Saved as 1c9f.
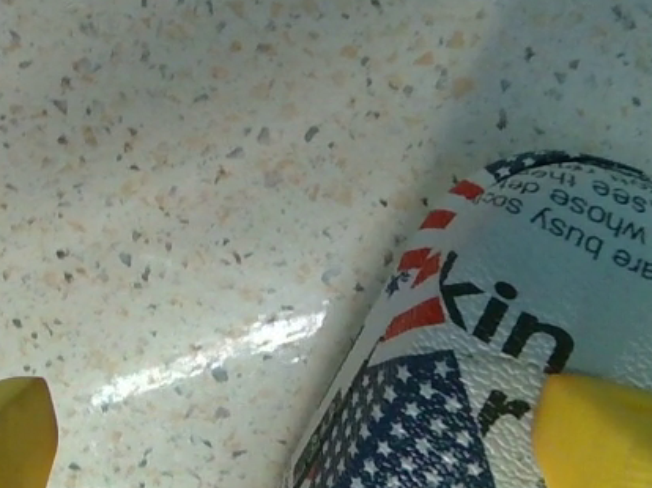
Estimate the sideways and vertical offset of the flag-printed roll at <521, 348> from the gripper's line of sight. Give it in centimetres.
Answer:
3.4 cm right and 0.8 cm up
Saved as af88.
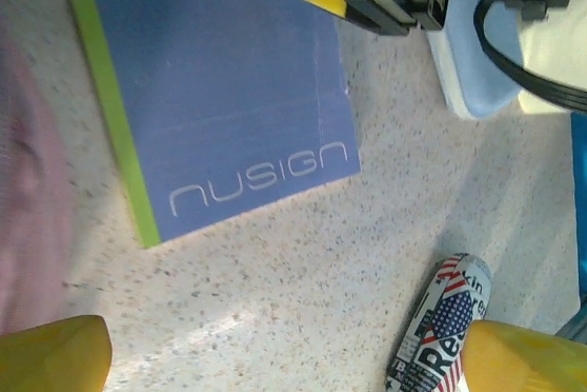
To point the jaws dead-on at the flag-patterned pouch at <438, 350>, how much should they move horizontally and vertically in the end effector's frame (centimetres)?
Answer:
11.2 cm right and 16.7 cm down
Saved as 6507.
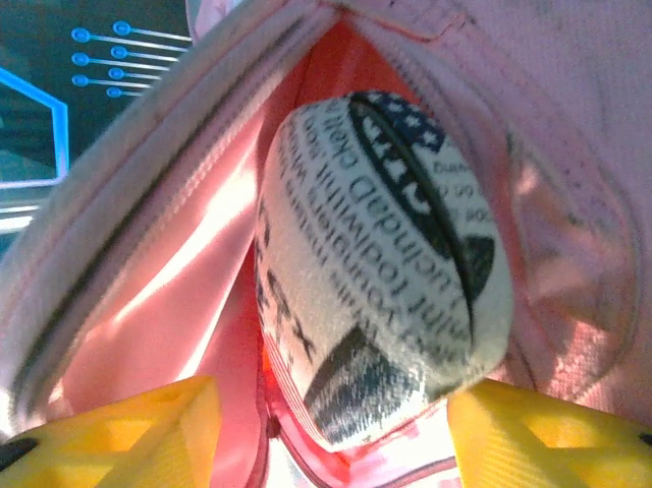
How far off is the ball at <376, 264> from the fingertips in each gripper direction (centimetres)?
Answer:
0.8 cm right, 3.7 cm up and 0.3 cm back
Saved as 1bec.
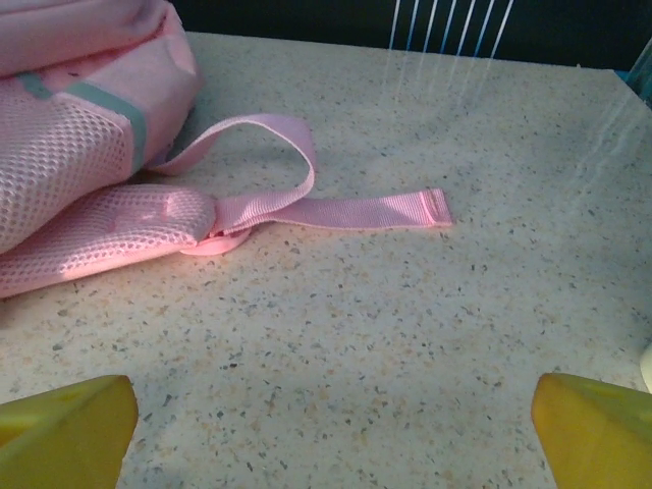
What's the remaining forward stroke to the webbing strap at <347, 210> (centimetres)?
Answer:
15.0 cm
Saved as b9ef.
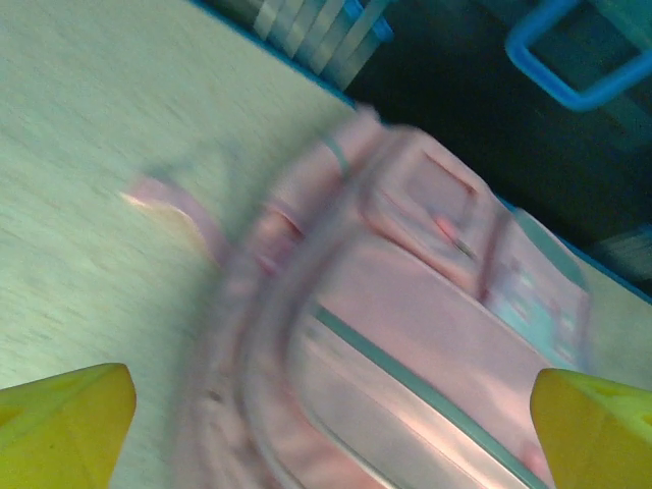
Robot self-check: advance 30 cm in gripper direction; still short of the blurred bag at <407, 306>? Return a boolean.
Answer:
false
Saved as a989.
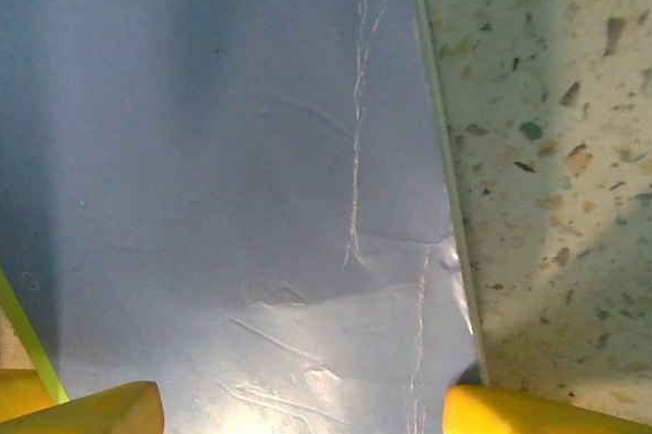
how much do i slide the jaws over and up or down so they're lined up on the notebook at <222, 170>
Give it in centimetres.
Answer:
1.8 cm left and 4.4 cm up
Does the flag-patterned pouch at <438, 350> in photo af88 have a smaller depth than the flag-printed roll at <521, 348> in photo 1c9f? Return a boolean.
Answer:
false
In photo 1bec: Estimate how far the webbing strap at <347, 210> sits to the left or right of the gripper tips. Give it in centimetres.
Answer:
0.9 cm right
